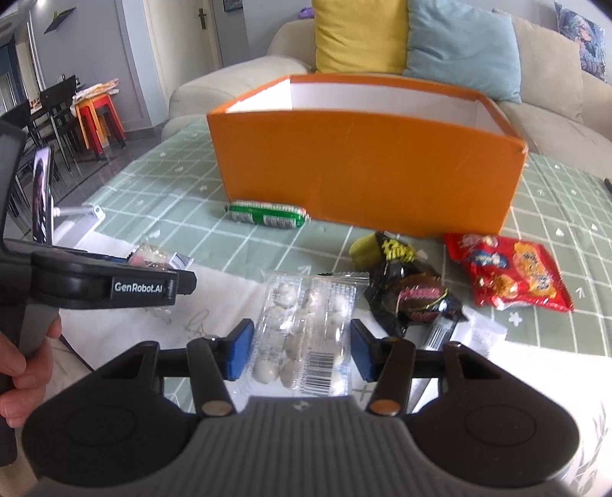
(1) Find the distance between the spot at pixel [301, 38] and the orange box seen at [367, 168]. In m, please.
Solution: 1.210
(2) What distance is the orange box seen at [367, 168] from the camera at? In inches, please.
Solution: 9.1
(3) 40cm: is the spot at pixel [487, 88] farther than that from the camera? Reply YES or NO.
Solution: YES
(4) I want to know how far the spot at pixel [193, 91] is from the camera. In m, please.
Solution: 0.726
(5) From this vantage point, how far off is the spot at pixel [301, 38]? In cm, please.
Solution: 101.6
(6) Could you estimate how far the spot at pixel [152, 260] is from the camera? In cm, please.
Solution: 19.8
